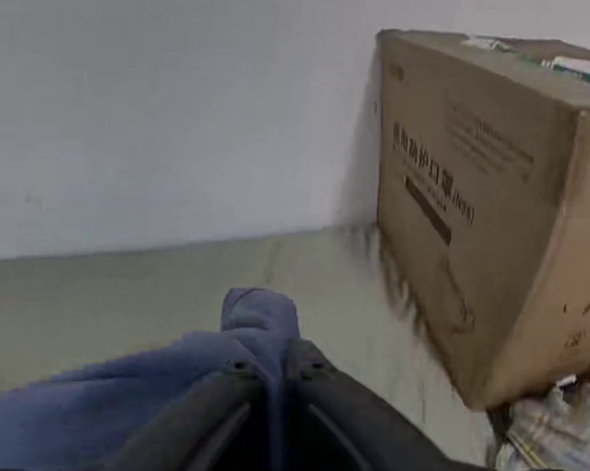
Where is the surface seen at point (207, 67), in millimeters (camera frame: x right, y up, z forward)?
(-192, 365, 774)

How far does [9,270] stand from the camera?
2.977 ft

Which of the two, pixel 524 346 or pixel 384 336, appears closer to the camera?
pixel 524 346

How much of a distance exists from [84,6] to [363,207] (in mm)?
850

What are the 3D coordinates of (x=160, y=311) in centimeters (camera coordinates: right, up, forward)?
(-28.5, -16.9, 79.2)

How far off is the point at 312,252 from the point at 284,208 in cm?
14.1

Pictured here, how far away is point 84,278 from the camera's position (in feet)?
2.89

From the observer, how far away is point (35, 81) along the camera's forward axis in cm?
72.0

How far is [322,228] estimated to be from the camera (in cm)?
102.8

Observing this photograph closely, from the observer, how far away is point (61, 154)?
0.83m

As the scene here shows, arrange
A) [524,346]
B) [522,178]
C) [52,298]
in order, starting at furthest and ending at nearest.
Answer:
[52,298] > [524,346] > [522,178]

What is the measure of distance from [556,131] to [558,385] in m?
0.45

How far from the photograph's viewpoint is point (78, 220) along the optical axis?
934mm

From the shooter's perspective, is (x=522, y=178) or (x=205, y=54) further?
(x=205, y=54)

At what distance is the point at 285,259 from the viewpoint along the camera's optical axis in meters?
0.93

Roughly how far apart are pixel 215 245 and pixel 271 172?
0.24 meters

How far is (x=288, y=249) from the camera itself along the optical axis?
0.96 metres

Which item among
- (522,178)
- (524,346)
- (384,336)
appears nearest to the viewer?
(522,178)

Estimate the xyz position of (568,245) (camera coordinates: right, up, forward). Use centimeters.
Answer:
(31.3, -2.0, 37.5)

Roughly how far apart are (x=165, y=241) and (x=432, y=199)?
2.257ft

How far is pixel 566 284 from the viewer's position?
0.41 meters

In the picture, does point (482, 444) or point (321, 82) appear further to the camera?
point (321, 82)

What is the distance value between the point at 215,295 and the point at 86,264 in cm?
39.8
